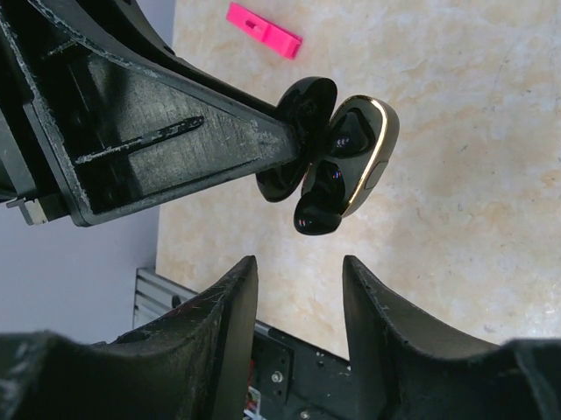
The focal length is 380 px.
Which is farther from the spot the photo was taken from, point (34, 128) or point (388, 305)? Point (34, 128) is the more distant one.
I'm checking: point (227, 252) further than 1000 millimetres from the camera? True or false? False.
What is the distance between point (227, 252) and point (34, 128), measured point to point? About 422 millimetres apart.
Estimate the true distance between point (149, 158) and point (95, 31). I get 47 millimetres.
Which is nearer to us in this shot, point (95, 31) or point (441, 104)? Point (95, 31), by the look of it.
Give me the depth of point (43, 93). Its depth is about 137 millimetres.
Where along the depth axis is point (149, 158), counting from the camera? I'd estimate 149 millimetres.
